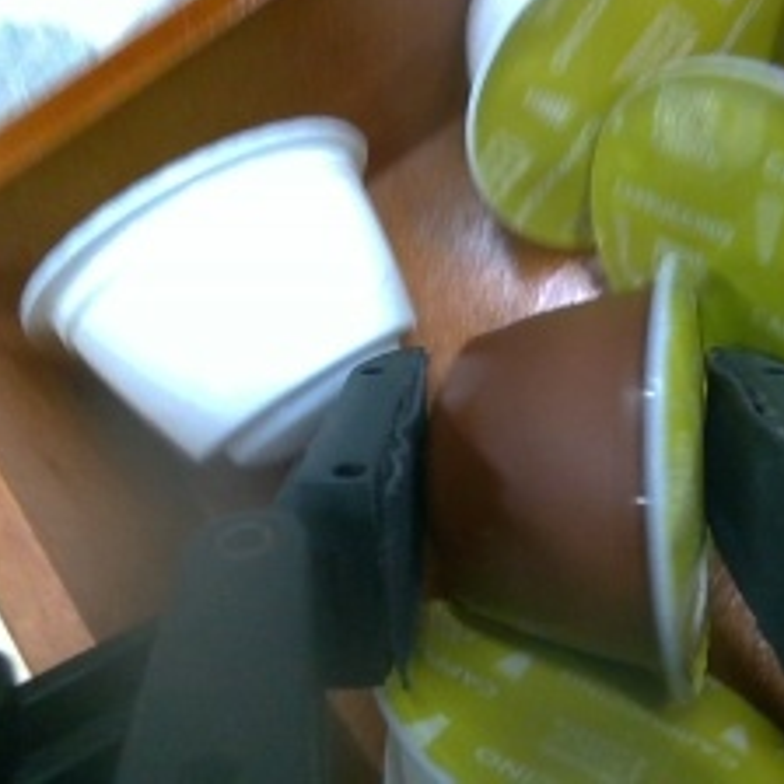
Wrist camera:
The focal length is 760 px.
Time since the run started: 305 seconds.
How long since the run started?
305 seconds
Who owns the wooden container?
I can't tell from the photo who owns it.
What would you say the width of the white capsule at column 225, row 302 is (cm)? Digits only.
3.2
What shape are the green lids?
The green lids are round.
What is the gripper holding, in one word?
Capsule
